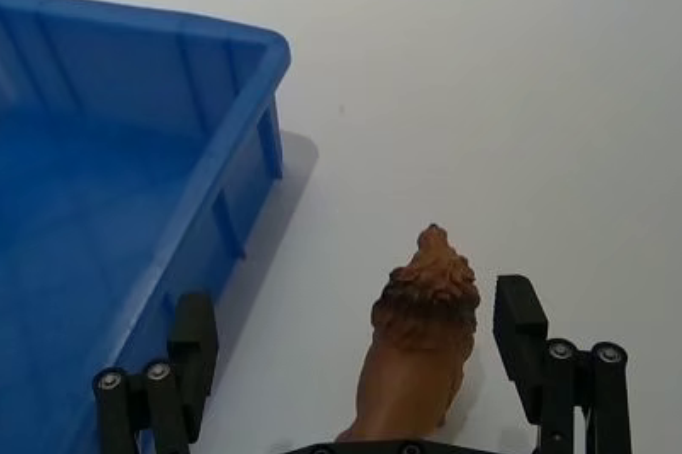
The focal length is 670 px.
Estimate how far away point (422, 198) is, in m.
0.314
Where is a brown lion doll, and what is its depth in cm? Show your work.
Location: (419, 339)
Edges: (373, 329), (470, 354)
Span in pixels = sqrt((470 - 373)**2 + (354 - 329)**2) = 100 px
True span ~ 3.2 cm
Depth = focal length * true span / span in pixels = 670 * 3.2 / 100 = 21.4 cm
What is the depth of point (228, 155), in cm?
24.0
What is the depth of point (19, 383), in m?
0.254
